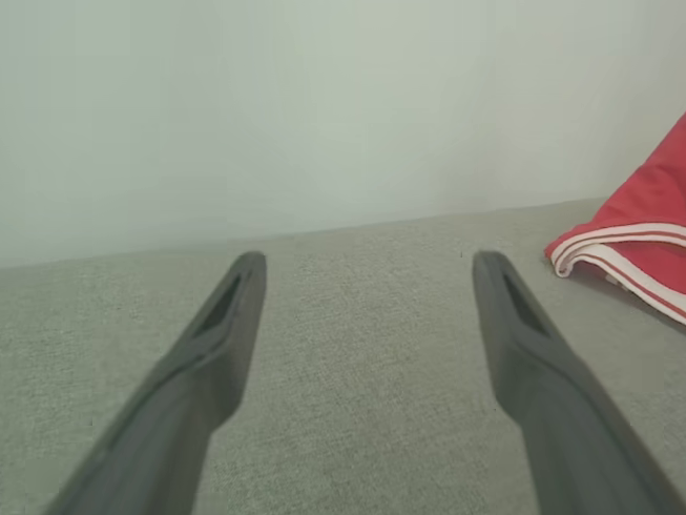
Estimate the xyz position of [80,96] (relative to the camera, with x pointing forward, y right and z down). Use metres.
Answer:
(0.418, -0.212, -0.131)

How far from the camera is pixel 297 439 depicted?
0.19 meters

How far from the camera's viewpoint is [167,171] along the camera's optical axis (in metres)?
0.48

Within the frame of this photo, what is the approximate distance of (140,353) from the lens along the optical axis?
230 mm

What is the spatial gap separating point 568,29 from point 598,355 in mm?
481

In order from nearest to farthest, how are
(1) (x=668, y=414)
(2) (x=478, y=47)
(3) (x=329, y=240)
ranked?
(1) (x=668, y=414)
(3) (x=329, y=240)
(2) (x=478, y=47)

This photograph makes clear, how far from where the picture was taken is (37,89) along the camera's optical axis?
1.325 feet

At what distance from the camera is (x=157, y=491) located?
6.6 centimetres

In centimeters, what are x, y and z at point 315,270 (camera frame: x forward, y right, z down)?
(31.8, -1.6, 0.8)

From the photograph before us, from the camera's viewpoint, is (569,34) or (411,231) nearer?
(411,231)

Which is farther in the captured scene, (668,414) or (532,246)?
(532,246)

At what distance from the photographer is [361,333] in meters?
0.26

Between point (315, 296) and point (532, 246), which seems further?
point (532, 246)

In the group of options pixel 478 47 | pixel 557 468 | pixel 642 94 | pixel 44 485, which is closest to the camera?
pixel 557 468

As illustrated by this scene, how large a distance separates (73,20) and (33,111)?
0.08m

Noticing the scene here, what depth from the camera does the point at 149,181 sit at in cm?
47.2

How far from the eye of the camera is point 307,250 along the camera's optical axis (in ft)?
1.13

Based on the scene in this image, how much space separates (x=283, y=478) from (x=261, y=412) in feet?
0.10

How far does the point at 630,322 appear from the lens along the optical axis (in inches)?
11.40

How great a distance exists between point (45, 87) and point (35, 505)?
35.1 cm

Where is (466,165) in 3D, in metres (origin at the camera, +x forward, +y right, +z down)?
(0.619, 0.153, -0.113)

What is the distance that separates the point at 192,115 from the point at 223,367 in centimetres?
42.0

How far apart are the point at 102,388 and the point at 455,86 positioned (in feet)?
1.58
